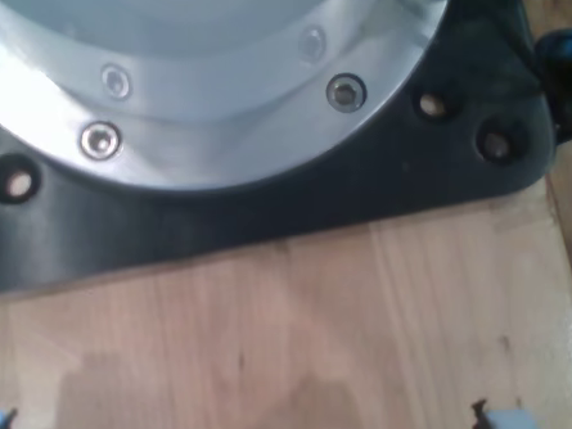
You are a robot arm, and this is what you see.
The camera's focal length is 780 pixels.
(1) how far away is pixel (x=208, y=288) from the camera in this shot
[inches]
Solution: 7.0
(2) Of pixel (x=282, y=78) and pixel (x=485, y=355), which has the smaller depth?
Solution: pixel (x=282, y=78)
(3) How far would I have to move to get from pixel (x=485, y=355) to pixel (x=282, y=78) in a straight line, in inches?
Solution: 3.4
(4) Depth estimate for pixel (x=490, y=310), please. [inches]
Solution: 7.1
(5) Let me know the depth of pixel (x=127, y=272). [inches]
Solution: 7.0
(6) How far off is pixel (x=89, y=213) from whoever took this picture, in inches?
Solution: 6.9
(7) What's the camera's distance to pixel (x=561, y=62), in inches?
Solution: 7.2
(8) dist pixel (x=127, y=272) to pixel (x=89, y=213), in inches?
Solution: 0.6
